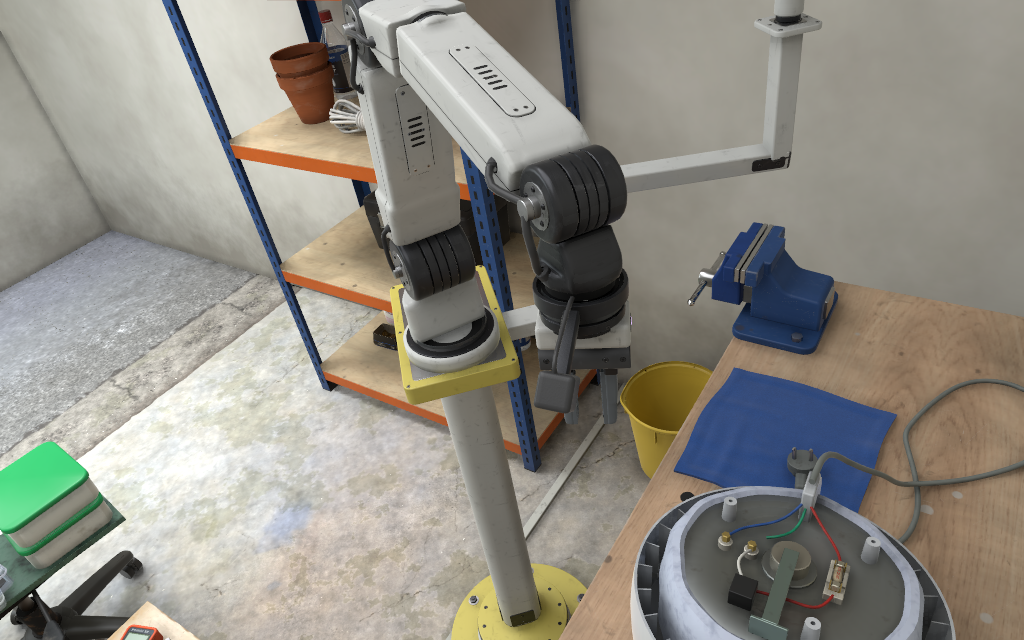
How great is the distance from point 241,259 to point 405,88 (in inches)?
110.82

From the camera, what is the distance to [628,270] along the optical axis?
81.51 inches

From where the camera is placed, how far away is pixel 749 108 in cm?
160.1

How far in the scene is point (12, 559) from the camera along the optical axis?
1.70m

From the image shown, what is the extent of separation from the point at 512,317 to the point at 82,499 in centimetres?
124.5

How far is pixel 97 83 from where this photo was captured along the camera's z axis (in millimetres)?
3081

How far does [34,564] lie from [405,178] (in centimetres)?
147.5

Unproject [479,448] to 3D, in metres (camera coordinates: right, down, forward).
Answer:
(-0.058, 0.230, 1.277)

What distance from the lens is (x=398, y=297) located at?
1133 millimetres

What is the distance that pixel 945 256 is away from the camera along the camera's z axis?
61.28 inches

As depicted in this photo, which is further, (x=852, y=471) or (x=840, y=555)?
(x=852, y=471)

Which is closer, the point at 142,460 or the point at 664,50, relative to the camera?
the point at 664,50

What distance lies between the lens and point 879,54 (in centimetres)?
139.9

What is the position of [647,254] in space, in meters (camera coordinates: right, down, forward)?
(0.379, -0.183, 1.998)

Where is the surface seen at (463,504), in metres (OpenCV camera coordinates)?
(-0.141, 0.535, 2.072)

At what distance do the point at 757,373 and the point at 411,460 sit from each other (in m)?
1.40

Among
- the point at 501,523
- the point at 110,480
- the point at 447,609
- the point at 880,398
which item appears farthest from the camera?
the point at 110,480

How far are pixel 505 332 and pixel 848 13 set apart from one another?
0.97 metres

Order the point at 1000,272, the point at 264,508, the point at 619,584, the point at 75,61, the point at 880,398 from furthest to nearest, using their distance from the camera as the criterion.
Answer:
the point at 75,61 > the point at 264,508 > the point at 1000,272 > the point at 880,398 > the point at 619,584

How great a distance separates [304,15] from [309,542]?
1.55m

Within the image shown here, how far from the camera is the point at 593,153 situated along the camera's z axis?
467 mm

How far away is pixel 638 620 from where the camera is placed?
657 mm

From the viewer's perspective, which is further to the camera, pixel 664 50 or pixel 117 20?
pixel 117 20
